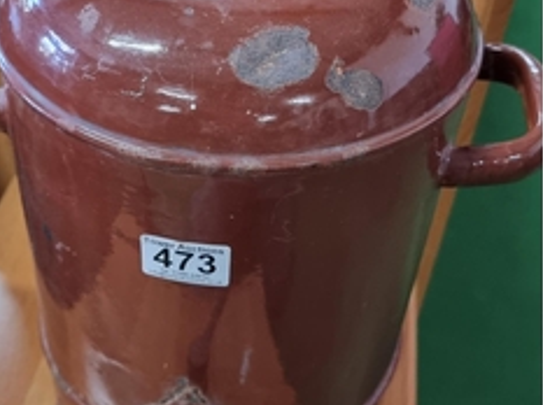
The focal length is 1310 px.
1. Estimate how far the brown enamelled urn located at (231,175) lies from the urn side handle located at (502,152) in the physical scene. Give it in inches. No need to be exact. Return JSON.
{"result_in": 7}
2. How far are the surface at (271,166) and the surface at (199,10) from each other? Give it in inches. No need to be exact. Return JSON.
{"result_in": 3}
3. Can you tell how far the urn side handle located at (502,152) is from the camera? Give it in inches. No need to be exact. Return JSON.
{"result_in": 29}
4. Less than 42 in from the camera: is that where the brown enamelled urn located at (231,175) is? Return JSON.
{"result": true}
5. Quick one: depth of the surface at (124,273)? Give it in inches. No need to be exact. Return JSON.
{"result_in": 29}
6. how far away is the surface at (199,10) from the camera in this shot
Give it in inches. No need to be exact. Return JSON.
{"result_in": 26}
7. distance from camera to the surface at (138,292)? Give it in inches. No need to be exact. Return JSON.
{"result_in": 29}
